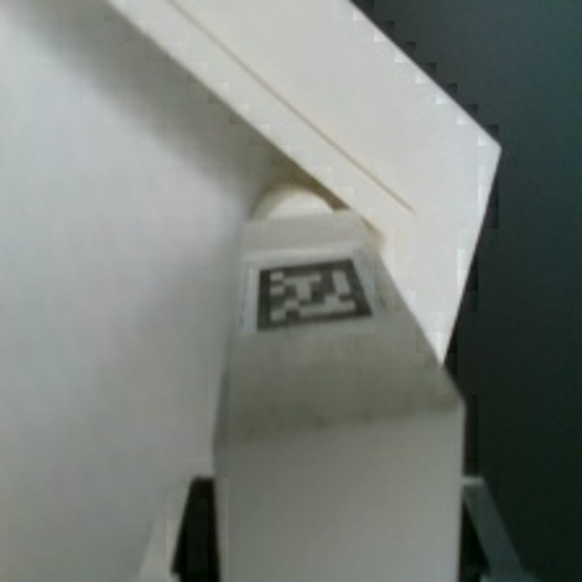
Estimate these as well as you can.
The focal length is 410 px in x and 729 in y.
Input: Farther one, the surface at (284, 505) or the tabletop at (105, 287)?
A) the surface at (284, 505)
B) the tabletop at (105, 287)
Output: B) the tabletop at (105, 287)
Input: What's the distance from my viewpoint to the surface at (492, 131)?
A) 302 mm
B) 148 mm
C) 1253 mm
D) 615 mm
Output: B) 148 mm
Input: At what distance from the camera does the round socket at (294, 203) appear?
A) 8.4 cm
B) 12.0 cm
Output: B) 12.0 cm
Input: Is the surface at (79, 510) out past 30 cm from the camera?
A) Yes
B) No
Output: B) No
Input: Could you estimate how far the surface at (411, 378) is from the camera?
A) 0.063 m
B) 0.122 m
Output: A) 0.063 m
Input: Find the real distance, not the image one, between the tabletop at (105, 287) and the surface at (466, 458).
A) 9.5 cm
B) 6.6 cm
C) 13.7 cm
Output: C) 13.7 cm
